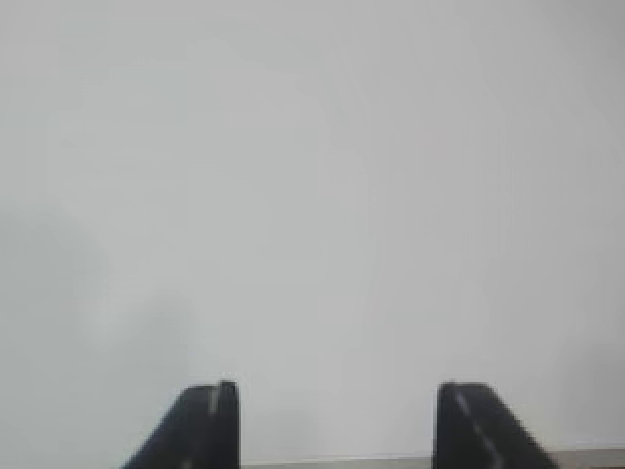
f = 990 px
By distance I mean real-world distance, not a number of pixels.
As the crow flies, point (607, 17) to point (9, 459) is 31 cm.
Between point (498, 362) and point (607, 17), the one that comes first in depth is point (498, 362).
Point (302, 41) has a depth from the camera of 45 cm.
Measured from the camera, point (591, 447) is 34 cm away.
